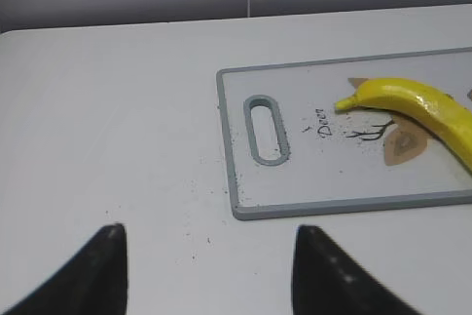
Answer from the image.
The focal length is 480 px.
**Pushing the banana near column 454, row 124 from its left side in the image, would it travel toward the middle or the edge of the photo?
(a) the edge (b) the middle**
(a) the edge

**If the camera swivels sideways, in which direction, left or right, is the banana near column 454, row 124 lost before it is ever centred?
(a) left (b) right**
(a) left

